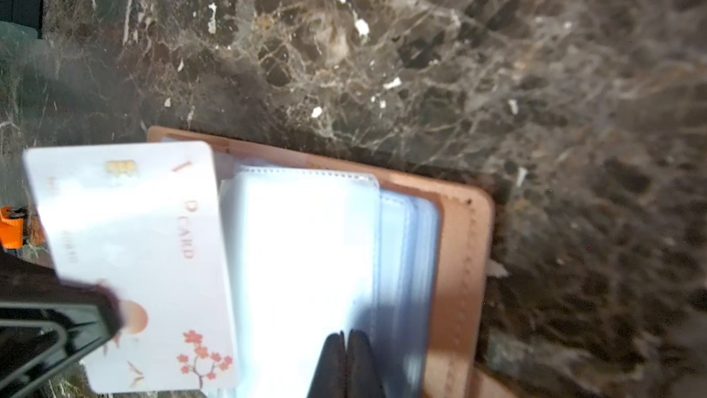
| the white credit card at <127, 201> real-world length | 86 millimeters. |
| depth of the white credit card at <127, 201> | 104 millimeters. |
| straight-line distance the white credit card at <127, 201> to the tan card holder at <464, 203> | 97 millimeters. |
